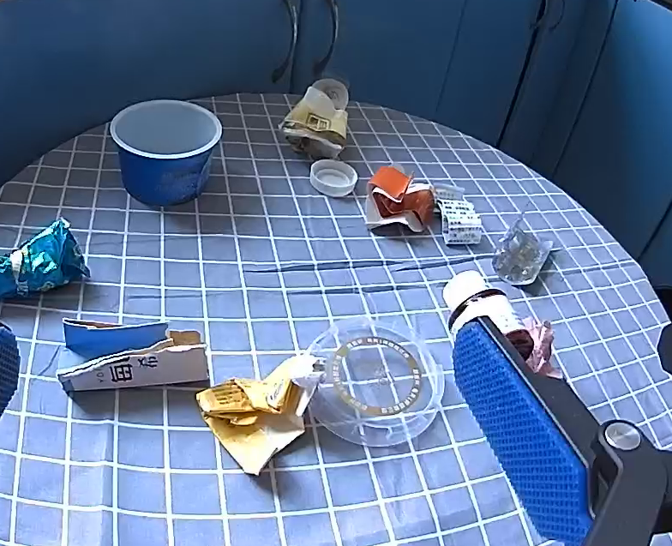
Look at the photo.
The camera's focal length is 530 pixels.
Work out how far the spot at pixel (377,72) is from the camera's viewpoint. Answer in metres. 0.727
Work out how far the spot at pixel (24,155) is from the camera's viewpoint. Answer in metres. 0.420
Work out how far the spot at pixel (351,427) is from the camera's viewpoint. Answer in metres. 0.299
